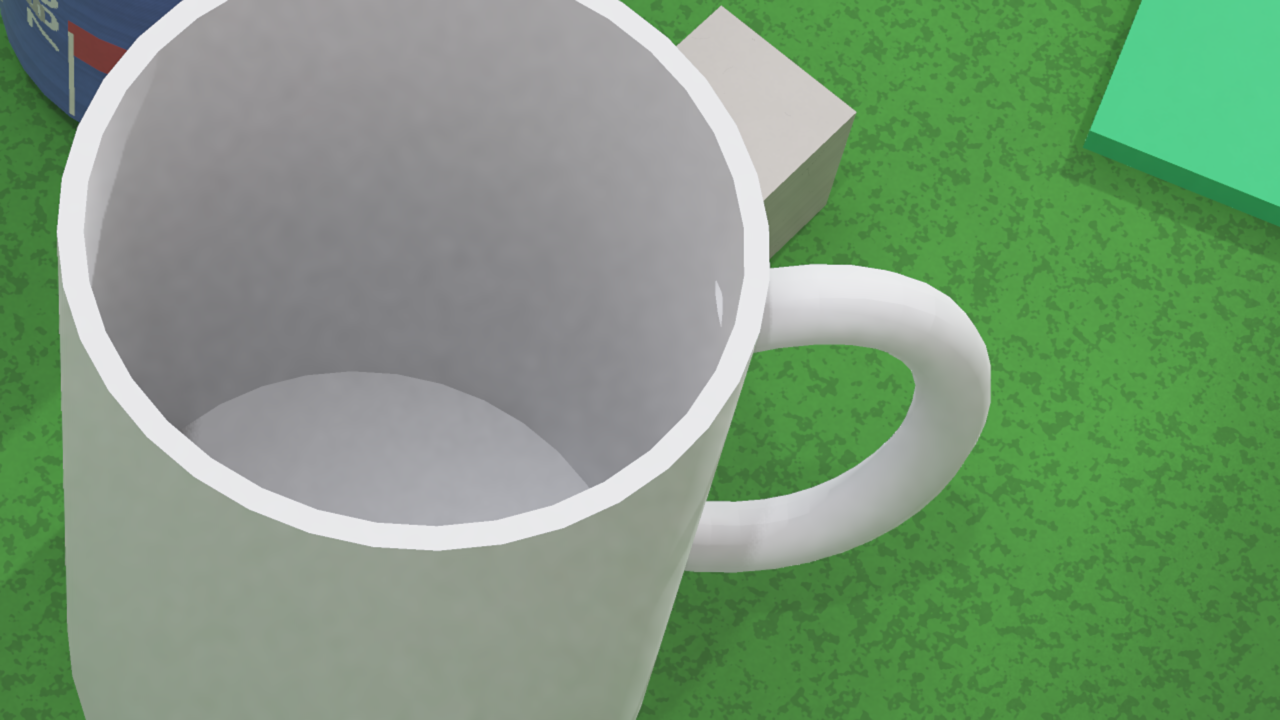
From the camera's viewpoint, is the mug at pixel x=434, y=363 closer in than the surface at x=351, y=6?
a) No
b) Yes
a)

depth check: the surface at x=434, y=605 vs the surface at x=1258, y=158, which is farther
a) the surface at x=434, y=605
b) the surface at x=1258, y=158
b)

What's the distance from my viewpoint to the surface at x=574, y=408?
a) 111 mm
b) 519 mm
c) 1123 mm
d) 240 mm
b)

Tell me the distance from the viewpoint to the surface at x=64, y=21.
a) 887 mm
b) 526 mm
b)

Checking: how far is the mug at pixel x=434, y=363 from the surface at x=1258, y=158?
a) 1355 mm
b) 632 mm
c) 295 mm
d) 138 mm
d)

Estimate the real-world distance between the surface at x=574, y=408 and the surface at x=1070, y=229.
a) 61 mm
b) 95 mm
b)

In this image, is the surface at x=1070, y=229 over 280 mm away from the camera?
a) Yes
b) No
a)

